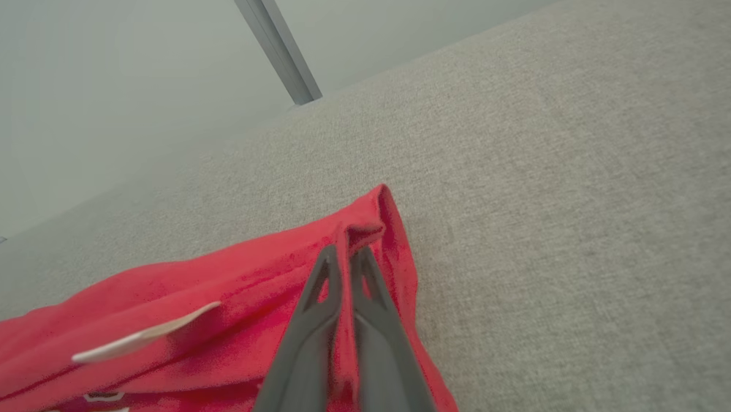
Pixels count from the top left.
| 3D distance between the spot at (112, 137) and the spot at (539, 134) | 816 mm |
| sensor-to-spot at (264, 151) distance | 288 mm |
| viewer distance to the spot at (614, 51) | 212 mm |
